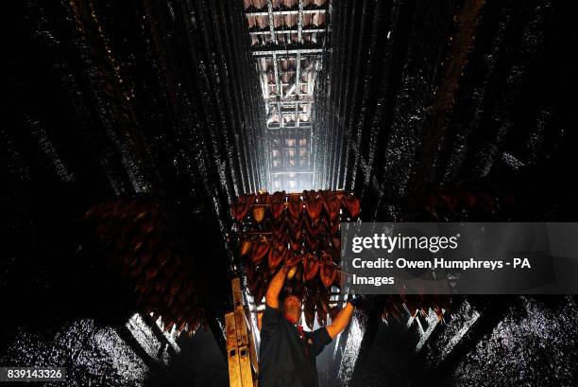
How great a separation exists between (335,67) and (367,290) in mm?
5838

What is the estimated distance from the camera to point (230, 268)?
3.45 meters

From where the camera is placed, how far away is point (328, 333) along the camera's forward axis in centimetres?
402

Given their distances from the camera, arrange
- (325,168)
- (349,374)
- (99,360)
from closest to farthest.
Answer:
(99,360), (349,374), (325,168)

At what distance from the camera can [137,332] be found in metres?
4.45

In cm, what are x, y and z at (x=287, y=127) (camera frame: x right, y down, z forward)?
(-8, -373, 1523)

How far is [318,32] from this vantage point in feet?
28.0

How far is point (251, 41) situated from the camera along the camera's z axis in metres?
8.90

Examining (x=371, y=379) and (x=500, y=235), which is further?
(x=371, y=379)

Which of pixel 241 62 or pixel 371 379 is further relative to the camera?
pixel 241 62

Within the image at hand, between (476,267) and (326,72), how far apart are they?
7119 millimetres

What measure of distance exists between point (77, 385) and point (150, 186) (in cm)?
264

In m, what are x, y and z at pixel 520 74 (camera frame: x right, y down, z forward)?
(2.14, -1.10, 2.50)

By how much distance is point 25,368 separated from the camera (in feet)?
7.94

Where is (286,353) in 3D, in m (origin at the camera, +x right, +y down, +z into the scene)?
(-0.03, 1.93, 3.26)

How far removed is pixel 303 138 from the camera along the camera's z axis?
682 inches

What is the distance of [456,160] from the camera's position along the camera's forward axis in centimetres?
326

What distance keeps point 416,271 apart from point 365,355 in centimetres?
222

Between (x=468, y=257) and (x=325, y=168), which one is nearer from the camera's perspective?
(x=468, y=257)

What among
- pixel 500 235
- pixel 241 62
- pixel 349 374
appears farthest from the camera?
pixel 241 62

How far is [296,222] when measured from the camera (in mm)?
3420

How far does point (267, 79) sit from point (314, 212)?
9.06m

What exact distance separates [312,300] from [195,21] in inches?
189
